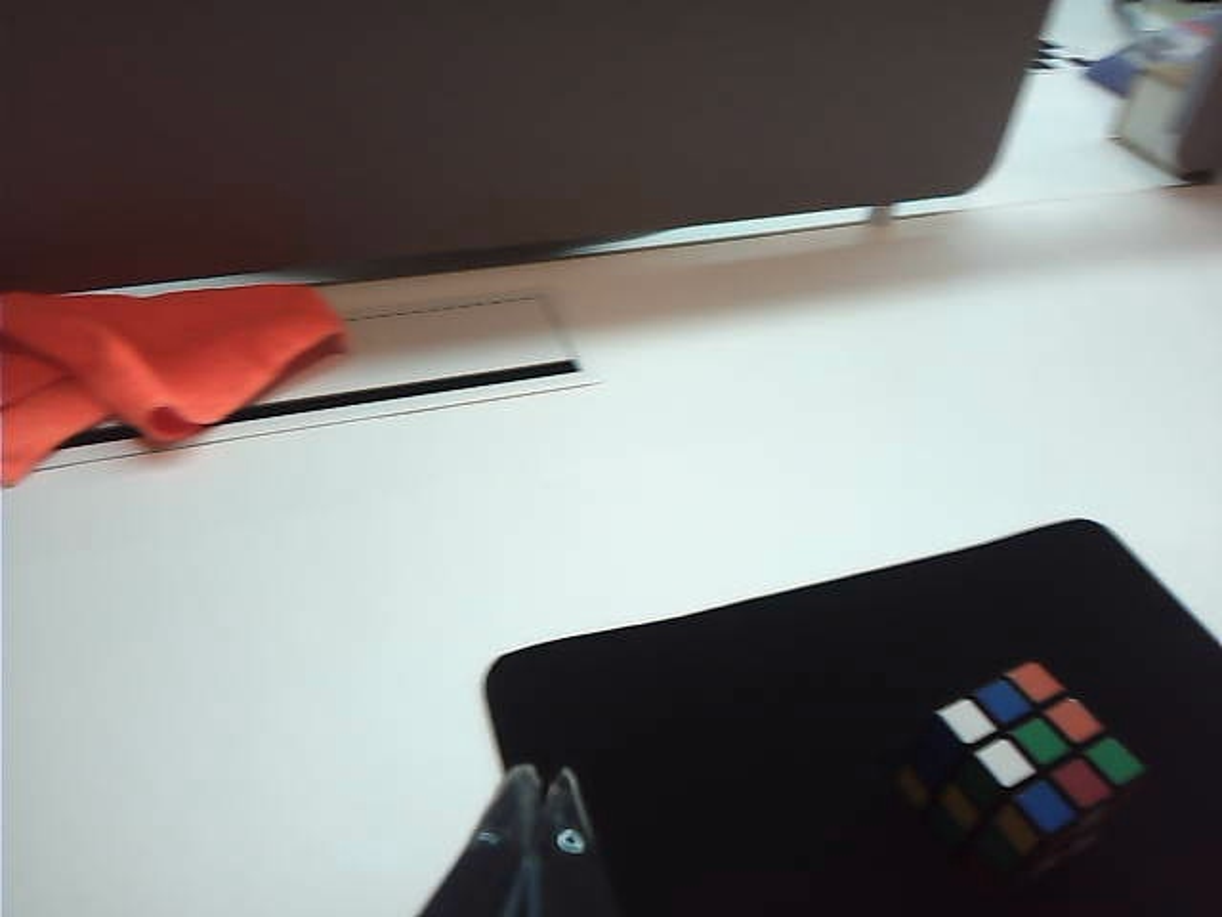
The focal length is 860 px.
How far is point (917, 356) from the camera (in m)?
0.614
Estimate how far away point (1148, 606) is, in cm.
45.5
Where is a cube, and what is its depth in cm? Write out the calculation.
Location: (1012, 774)
Edges: (950, 847), (1081, 703)
Apparent size = sqrt((1081 - 950)^2 + (847 - 703)^2) = 195 px
Physical size ≈ 7.7 cm
Distance from the camera = focal length * physical size / apparent size = 860 * 7.7 / 195 = 34.0 cm
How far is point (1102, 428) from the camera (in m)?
0.569
